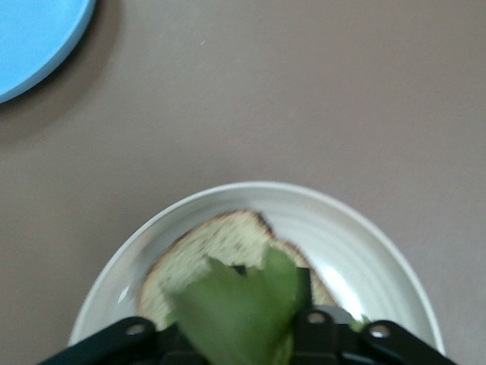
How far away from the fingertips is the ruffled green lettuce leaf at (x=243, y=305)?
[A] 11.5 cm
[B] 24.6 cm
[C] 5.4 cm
C
